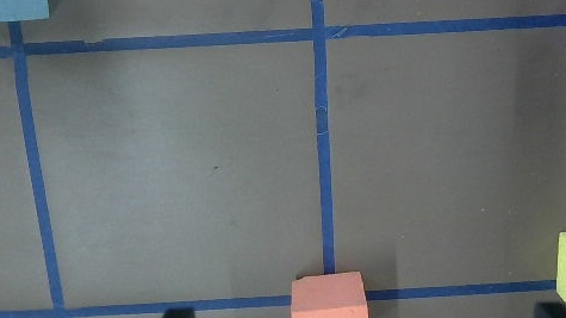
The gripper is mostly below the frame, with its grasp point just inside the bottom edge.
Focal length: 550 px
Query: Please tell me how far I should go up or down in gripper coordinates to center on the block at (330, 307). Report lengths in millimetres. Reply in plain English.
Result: The TCP, moving up or down in the end effector's frame to center on the block at (330, 307), needs to go 122mm down.
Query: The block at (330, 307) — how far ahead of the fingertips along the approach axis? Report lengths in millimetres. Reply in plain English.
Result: The approach depth from the fingertips to the block at (330, 307) is about 265mm.
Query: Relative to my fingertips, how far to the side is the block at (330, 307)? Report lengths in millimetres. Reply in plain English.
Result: In the left-right direction, the block at (330, 307) is displaced from the claw by 5mm left.
